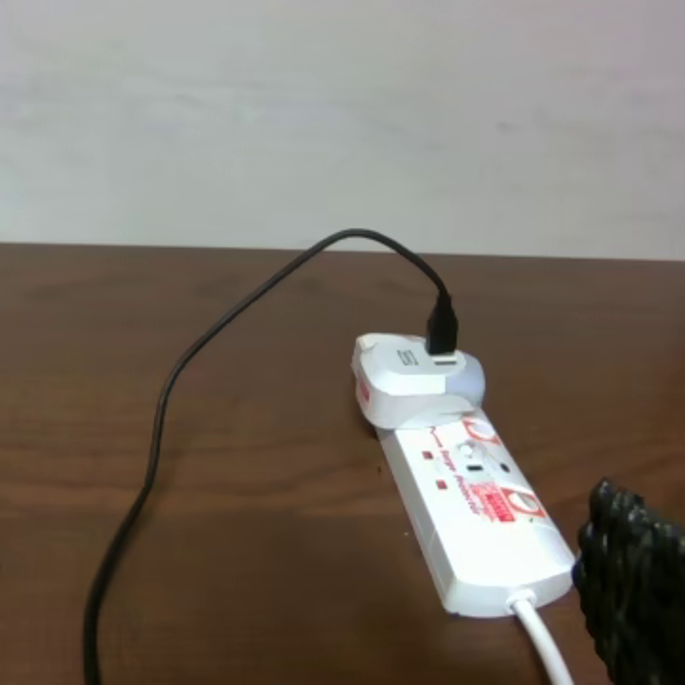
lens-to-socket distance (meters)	0.310
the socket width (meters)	0.067
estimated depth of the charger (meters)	0.343
